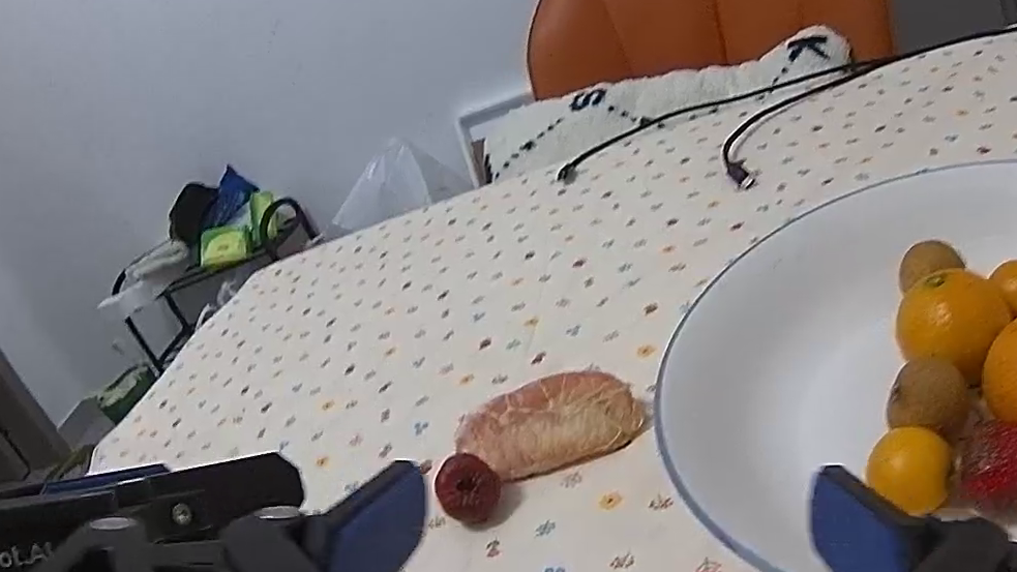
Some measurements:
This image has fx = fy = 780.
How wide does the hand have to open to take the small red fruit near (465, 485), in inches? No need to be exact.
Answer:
Looks like 1 inch.
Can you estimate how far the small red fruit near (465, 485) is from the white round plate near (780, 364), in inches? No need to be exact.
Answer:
5 inches or so.
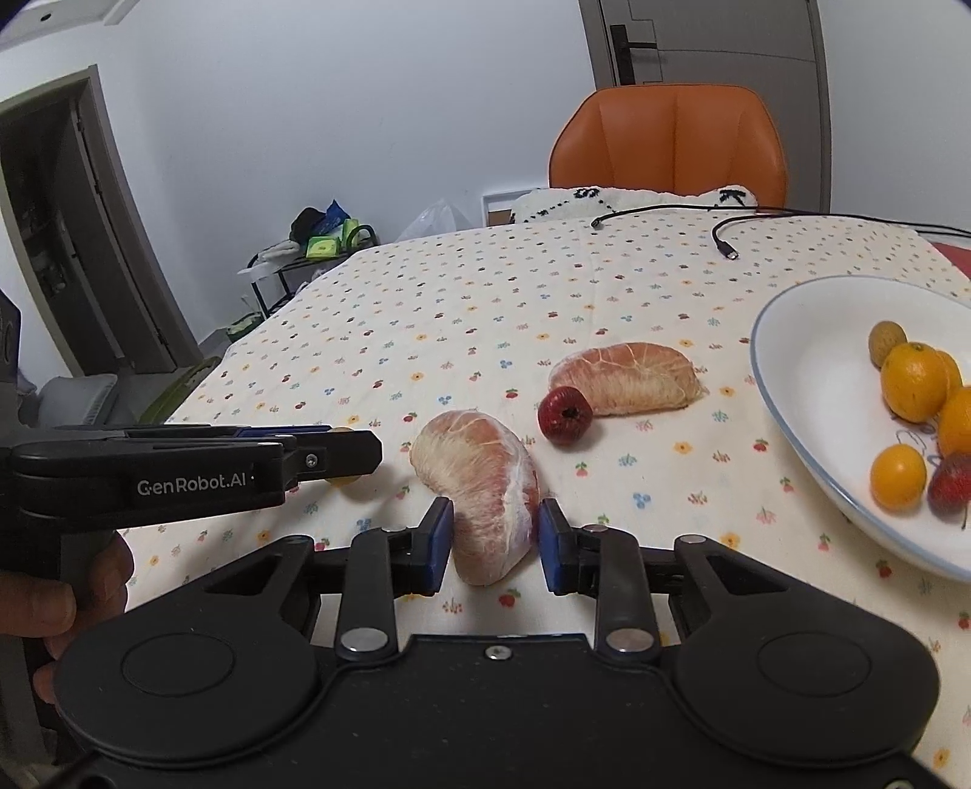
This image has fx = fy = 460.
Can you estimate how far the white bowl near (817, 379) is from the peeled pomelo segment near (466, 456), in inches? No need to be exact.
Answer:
7 inches or so.
